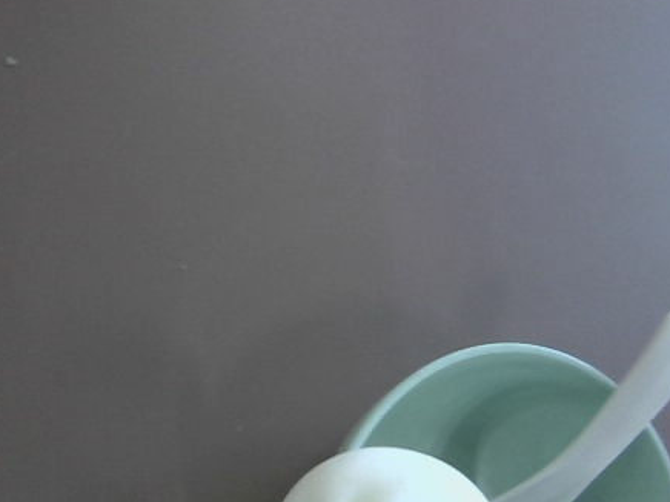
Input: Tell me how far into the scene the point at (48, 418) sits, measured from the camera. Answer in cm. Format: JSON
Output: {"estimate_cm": 23.5}
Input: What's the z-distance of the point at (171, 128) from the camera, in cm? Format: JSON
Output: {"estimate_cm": 27.4}
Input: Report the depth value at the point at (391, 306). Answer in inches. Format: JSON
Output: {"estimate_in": 11.2}
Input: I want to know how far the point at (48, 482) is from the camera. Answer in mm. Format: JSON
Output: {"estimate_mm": 230}
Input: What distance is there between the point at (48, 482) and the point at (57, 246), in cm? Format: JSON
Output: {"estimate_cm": 8.0}
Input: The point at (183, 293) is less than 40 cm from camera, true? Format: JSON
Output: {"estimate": true}
